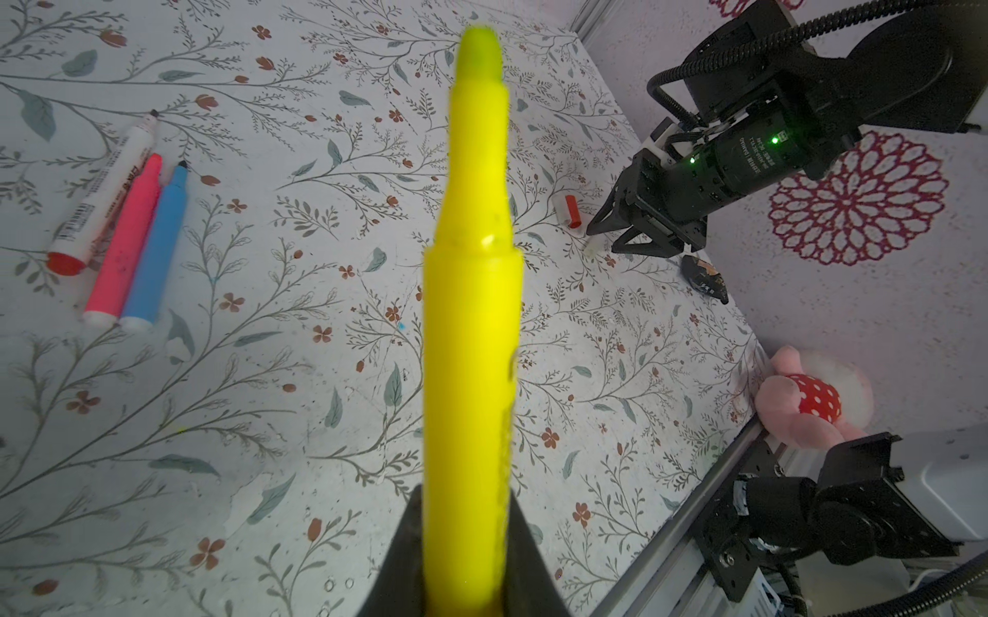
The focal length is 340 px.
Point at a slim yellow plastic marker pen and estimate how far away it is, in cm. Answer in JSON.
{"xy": [475, 266], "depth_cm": 4.8}
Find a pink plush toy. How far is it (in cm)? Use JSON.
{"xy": [814, 405], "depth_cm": 44.0}
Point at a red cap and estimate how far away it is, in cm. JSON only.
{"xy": [63, 264], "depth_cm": 20.0}
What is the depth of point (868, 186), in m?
0.47
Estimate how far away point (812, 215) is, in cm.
52.3
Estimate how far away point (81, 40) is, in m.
0.26
